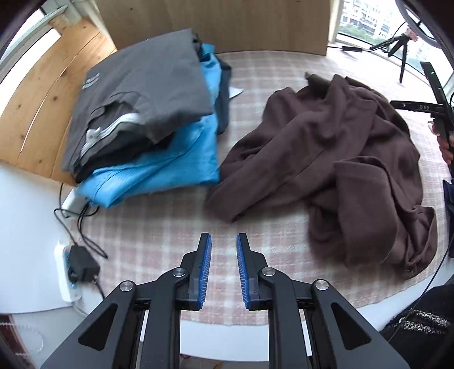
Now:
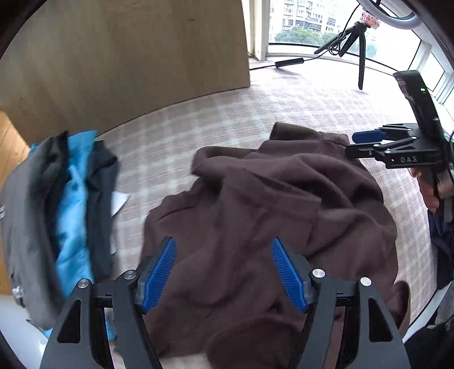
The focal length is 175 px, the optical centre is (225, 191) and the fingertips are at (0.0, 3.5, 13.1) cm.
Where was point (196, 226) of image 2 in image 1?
[307, 106]
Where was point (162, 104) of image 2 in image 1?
[264, 47]
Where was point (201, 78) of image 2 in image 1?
[295, 39]
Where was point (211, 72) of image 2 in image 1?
[303, 37]
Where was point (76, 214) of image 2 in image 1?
[215, 77]
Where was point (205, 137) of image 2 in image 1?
[300, 73]
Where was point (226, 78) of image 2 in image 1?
[311, 44]
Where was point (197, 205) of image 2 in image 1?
[303, 100]
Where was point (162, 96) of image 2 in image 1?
[266, 41]
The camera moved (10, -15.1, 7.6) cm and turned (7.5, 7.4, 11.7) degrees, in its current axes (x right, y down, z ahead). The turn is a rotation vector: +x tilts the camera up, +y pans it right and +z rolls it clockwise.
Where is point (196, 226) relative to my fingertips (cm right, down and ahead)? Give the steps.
In image 1: (307, 106)
Lens distortion: too large to triangulate
Depth by eye ≈ 18.6 cm
Right of the camera = (x - centre x) · depth / focal length = (196 - 225) · 18.6 / 175 = -3.1 cm
Down from the camera = (y - centre y) · depth / focal length = (226 - 191) · 18.6 / 175 = 3.7 cm
From the fingertips = (right, down, depth) - fingertips = (-3.1, 3.7, 18.6) - (0.0, 3.5, 13.1) = (-3.1, 0.2, 5.5) cm
Between the fingers? no
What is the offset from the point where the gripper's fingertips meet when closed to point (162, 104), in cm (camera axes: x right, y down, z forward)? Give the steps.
In image 1: (264, 47)
Lens distortion: too large to triangulate
Depth by eye ≈ 27.5 cm
Right of the camera ≈ -11.4 cm
Down from the camera ≈ -15.7 cm
From the fingertips = (right, down, depth) - fingertips = (-11.4, -15.7, 27.5) - (0.0, 3.5, 13.1) = (-11.4, -19.2, 14.4) cm
Between the fingers? no
